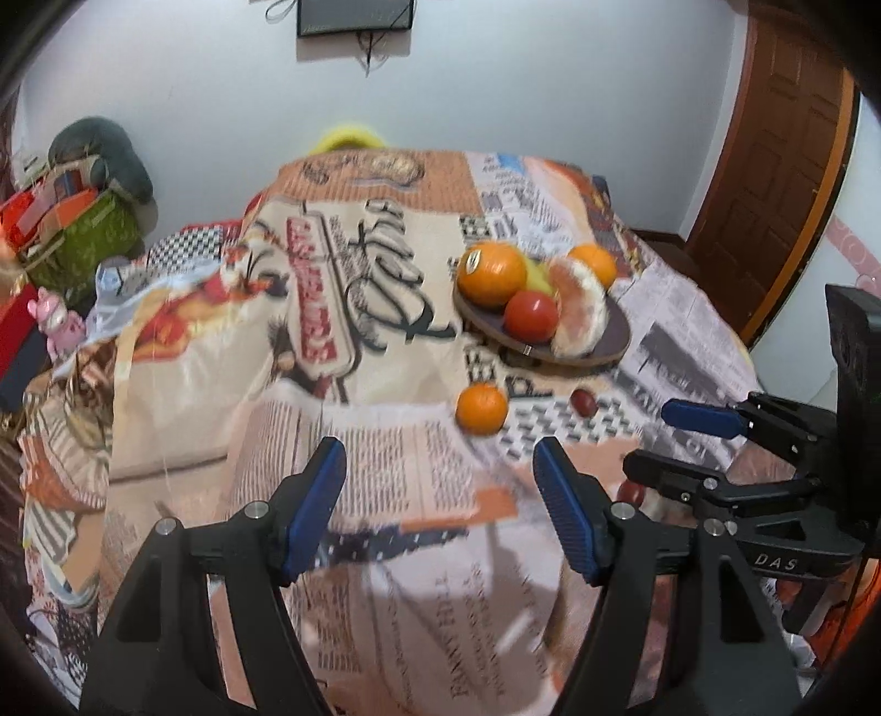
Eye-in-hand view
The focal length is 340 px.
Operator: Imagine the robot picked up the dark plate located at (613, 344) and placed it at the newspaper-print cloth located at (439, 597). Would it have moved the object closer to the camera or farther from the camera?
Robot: closer
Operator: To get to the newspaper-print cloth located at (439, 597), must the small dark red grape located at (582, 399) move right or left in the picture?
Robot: left
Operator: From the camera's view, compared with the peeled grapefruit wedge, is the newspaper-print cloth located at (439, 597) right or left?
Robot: left
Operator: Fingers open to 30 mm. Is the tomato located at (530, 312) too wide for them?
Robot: yes
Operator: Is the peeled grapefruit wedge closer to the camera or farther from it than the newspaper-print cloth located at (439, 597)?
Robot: farther
